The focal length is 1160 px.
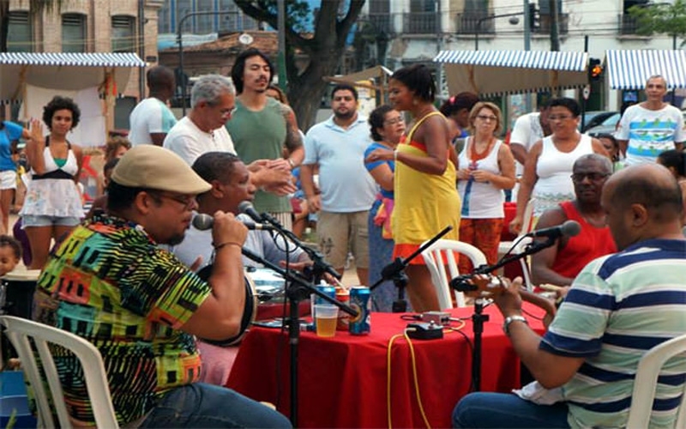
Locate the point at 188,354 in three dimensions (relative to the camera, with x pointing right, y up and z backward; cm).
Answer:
(-49, -45, -370)

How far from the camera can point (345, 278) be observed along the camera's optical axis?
35.8ft

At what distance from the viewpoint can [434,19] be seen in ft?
154

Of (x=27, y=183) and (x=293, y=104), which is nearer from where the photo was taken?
(x=27, y=183)

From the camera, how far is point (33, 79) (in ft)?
57.4

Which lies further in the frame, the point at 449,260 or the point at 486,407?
the point at 449,260

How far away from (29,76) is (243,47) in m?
25.3

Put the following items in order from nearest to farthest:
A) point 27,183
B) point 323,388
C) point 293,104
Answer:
point 323,388 → point 27,183 → point 293,104

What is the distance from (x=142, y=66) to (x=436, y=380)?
43.1 feet

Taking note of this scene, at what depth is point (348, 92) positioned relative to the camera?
8.86 m

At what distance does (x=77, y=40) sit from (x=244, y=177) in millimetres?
38882

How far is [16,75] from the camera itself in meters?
17.2

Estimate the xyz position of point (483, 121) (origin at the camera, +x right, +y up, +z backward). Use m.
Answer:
(1.08, 0.72, -8.99)

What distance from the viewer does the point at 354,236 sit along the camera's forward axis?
8.45m

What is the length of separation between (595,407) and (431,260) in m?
2.61

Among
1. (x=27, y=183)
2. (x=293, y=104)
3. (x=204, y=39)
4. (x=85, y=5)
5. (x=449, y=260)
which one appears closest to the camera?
(x=449, y=260)

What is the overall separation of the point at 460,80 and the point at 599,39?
28734 mm

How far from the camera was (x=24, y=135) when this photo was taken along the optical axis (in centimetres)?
1093

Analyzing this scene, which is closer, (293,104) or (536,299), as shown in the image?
(536,299)

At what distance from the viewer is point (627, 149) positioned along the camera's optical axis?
12500 mm

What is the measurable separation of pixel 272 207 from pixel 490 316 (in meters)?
2.23

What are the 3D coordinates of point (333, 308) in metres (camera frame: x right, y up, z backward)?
(-0.04, -0.35, -4.32)

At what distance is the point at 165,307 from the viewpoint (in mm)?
3500
